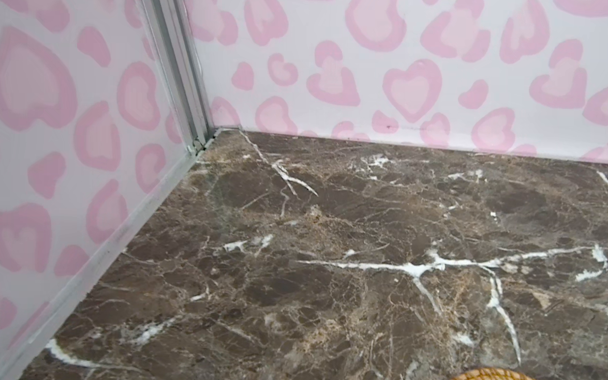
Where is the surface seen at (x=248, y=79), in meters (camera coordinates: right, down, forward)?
(-0.069, -0.134, 0.493)

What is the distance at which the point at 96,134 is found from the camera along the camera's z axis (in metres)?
0.395

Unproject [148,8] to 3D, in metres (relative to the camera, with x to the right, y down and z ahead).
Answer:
(-0.167, -0.187, 0.439)

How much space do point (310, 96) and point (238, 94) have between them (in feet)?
0.330

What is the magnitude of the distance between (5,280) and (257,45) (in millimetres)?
332

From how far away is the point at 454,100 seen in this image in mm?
430

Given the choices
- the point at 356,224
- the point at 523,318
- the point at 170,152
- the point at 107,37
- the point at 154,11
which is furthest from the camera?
the point at 170,152

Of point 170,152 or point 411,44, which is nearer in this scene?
point 411,44

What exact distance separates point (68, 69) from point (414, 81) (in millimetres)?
355

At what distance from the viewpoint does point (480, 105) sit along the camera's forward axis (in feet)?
1.391

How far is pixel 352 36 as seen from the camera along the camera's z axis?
1.400ft

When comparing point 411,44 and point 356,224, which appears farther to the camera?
point 411,44

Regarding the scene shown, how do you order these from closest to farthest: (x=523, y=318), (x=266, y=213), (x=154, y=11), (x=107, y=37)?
(x=523, y=318) → (x=266, y=213) → (x=107, y=37) → (x=154, y=11)

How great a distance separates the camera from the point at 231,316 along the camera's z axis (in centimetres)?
26.8

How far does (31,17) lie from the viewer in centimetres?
33.3

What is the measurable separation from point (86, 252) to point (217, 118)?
9.15 inches

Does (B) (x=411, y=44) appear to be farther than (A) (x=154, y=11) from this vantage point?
No

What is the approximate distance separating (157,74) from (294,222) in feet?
0.858

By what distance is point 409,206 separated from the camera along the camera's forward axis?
347 millimetres

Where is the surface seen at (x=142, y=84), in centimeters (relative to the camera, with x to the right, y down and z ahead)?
(-18.1, -11.1, 45.0)

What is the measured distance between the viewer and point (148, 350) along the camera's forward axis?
0.832ft

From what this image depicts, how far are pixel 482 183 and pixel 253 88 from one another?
1.043 ft

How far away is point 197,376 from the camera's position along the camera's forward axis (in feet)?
0.770
